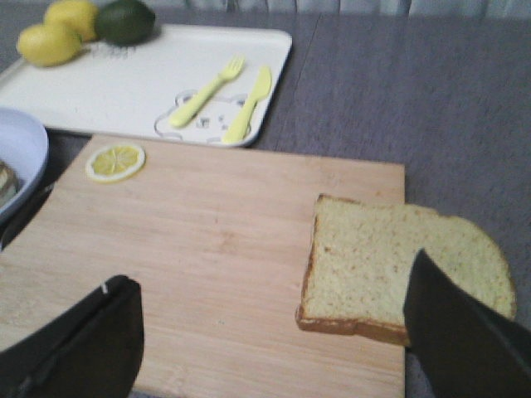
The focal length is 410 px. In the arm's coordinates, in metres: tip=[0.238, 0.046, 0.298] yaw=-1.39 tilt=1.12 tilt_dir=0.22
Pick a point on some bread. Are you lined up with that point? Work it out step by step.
Bread: pixel (382, 274)
Where the gripper would land if it went straight down: below the picture
Error right in the picture ~ 0.067 m
Error up in the picture ~ 0.102 m
Picture right, in the arm's axes = (cos(yaw), sin(yaw)) = (cos(-1.39), sin(-1.39)) = (0.180, -0.984)
Picture up, in the arm's axes = (-sin(yaw), cos(yaw)) = (0.984, 0.180)
Move = error right * picture right + error up * picture up = 0.067 * (0.180, -0.984) + 0.102 * (0.984, 0.180) = (0.112, -0.048) m
Target = tip + move = (0.238, 0.046) + (0.112, -0.048) = (0.350, -0.002) m
Length of the move = sqrt(0.112**2 + (-0.048)**2) = 0.122 m
Lined up (within 0.02 m)? 0.122 >= 0.02, so no
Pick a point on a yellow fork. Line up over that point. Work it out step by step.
Yellow fork: pixel (207, 91)
Where the gripper would land if it went straight down: below the picture
Error right in the picture ~ -0.085 m
Error up in the picture ~ 0.371 m
Picture right, in the arm's axes = (cos(yaw), sin(yaw)) = (cos(-1.39), sin(-1.39)) = (0.180, -0.984)
Picture up, in the arm's axes = (-sin(yaw), cos(yaw)) = (0.984, 0.180)
Move = error right * picture right + error up * picture up = -0.085 * (0.180, -0.984) + 0.371 * (0.984, 0.180) = (0.350, 0.150) m
Target = tip + move = (0.238, 0.046) + (0.350, 0.150) = (0.588, 0.196) m
Length of the move = sqrt(0.350**2 + 0.150**2) = 0.381 m
Lined up to begin with (within 0.02 m)? 0.381 >= 0.02, so no
